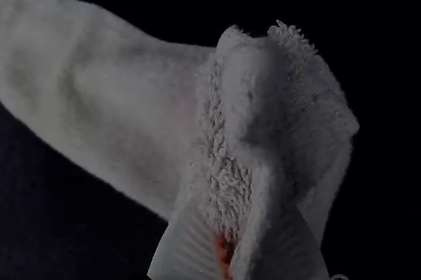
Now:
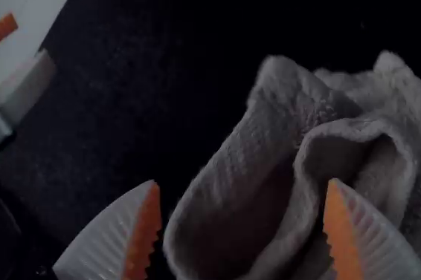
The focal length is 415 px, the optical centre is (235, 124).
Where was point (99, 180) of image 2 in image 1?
out of view
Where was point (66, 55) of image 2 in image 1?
out of view
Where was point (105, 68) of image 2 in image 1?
out of view
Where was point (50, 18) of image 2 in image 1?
out of view
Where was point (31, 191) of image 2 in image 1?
out of view
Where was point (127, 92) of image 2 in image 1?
out of view
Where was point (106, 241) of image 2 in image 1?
on the gripper
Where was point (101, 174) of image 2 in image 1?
out of view
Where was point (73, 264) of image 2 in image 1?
on the gripper
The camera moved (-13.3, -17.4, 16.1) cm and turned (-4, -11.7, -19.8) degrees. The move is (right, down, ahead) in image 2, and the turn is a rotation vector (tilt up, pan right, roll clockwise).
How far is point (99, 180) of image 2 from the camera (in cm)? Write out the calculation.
Same point in image 1: out of view, so can't triangulate
Estimated depth ≈ 27.3 cm
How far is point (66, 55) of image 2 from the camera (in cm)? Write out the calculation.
Same point in image 1: out of view, so can't triangulate
Estimated depth ≈ 34.7 cm
